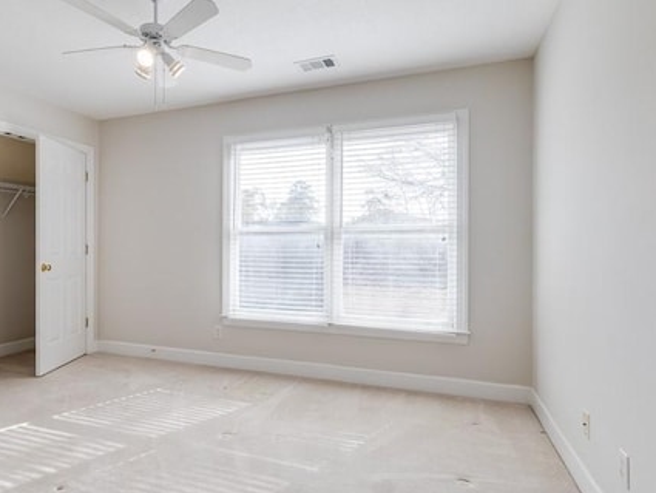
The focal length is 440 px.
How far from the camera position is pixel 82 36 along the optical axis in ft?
9.37

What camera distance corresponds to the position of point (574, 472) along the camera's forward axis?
7.79ft

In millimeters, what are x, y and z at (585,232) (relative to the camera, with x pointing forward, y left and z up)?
(2328, -1221, 63)

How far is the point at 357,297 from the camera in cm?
391

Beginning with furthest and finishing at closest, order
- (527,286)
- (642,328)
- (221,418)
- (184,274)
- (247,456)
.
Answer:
(184,274), (527,286), (221,418), (247,456), (642,328)

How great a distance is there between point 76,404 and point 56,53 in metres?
2.63

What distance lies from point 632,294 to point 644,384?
1.05 feet

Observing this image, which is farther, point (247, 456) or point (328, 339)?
point (328, 339)

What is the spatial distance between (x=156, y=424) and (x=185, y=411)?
0.89 ft

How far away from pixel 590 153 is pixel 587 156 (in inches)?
1.9

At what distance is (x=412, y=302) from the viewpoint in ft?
12.4

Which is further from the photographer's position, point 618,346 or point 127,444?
point 127,444

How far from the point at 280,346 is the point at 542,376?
2.09 metres

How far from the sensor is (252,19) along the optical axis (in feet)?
9.15

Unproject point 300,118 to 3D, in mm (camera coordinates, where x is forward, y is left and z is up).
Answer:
(4084, 277, 1172)

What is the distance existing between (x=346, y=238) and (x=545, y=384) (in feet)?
5.89

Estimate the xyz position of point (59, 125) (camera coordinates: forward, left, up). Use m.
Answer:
(4.20, 2.75, 1.23)

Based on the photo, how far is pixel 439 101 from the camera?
3749 mm

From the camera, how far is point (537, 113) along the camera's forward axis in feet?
11.2

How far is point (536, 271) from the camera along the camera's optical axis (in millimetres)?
3440

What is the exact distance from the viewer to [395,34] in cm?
311

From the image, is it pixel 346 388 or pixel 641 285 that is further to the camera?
pixel 346 388

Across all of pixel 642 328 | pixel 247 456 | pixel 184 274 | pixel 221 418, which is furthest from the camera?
pixel 184 274
